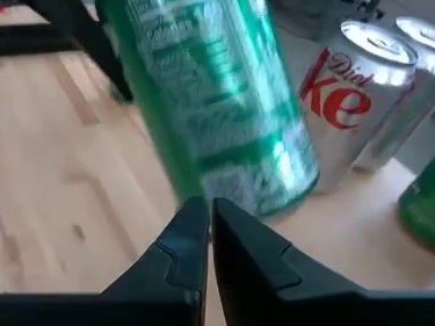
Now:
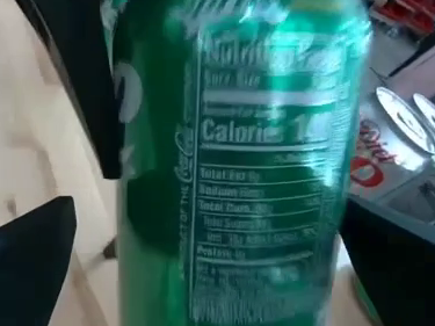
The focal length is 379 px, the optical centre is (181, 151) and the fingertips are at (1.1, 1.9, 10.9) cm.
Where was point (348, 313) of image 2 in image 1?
[391, 237]
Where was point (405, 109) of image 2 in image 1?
[378, 34]
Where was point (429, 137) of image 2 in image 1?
[411, 51]
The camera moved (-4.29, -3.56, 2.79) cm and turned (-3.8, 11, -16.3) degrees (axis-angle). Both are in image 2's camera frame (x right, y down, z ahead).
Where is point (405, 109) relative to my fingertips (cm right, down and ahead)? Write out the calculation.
Match in image 1: (378, 34)
Lens distortion: small
Corrected for the turn = (378, 34) rotated by (3.8, -11, 16.3) degrees = (322, 64)
Parallax in x = 322 - 405 = -83 px
Pixels from centre = 322 - 181 = 141 px
Depth = (focal length * move right - pixels from centre * move ahead) / parallax = (379 * (-4.29) - 141 * 2.79) / (-83) = (-1625.91 - 393.39) / (-83) = -2019.3 / (-83) = 24.3 cm
Right of the camera = (x - centre x) * depth / focal length = (405 - 181) * 24.3 / 379 = 14.4 cm
Down from the camera = (y - centre y) * depth / focal length = (109 - 151) * 24.3 / 379 = -2.7 cm
From the fingertips = (right, down, depth) - fingertips = (14.4, -2.7, 24.3) - (1.1, 1.9, 10.9) = (13.3, -4.6, 13.4) cm
Would closing now pinch that exact spot? no
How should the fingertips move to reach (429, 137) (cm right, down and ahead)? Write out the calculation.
Match in image 1: (411, 51)
Lens distortion: small
Corrected for the turn = (411, 51) rotated by (3.8, -11, 16.3) degrees = (344, 89)
Parallax in x = 344 - 429 = -85 px
Pixels from centre = 344 - 181 = 163 px
Depth = (focal length * move right - pixels from centre * move ahead) / parallax = (379 * (-4.29) - 163 * 2.79) / (-85) = (-1625.91 - 454.77) / (-85) = -2080.68 / (-85) = 24.5 cm
Right of the camera ≈ 16.3 cm
Down from the camera ≈ -0.9 cm
From the fingertips = (right, down, depth) - fingertips = (16.3, -0.9, 24.5) - (1.1, 1.9, 10.9) = (15.2, -2.8, 13.6) cm
Would closing now pinch that exact spot? no
